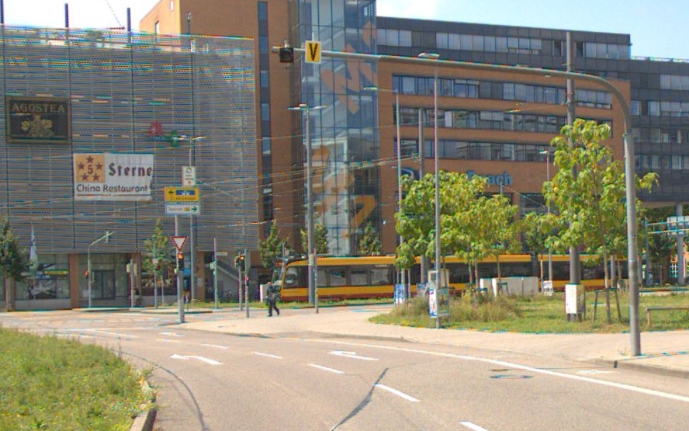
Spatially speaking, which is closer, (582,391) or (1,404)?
(1,404)

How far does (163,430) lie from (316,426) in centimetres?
171

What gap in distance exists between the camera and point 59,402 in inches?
646

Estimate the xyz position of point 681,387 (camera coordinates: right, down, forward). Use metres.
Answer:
(5.25, 2.55, 19.03)

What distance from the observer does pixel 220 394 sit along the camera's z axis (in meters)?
19.5

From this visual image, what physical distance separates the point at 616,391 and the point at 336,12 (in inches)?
354

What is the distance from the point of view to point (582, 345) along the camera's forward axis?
2946 centimetres

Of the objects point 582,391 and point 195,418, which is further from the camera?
point 582,391

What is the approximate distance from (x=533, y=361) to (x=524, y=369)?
236 cm

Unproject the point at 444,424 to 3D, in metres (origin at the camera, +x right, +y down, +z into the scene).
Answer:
(1.15, 2.30, 14.35)

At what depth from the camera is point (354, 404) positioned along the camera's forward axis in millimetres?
17184

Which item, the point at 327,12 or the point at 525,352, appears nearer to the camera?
the point at 327,12

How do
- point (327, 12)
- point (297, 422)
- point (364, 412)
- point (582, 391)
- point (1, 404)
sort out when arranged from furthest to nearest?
1. point (327, 12)
2. point (582, 391)
3. point (1, 404)
4. point (364, 412)
5. point (297, 422)

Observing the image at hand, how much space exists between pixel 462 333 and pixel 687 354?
52.5 ft

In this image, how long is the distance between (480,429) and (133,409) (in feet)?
14.1

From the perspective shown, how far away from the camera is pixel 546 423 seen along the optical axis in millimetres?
14244

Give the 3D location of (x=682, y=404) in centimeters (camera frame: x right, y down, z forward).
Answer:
(450, 240, 1629)

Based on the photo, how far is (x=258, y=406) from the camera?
17.2 m

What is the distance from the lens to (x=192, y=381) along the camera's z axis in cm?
2236

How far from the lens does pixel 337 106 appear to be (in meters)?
24.0

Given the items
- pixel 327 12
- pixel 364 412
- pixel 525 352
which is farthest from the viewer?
pixel 525 352

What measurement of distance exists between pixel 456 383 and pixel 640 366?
420cm

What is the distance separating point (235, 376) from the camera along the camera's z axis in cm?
2391
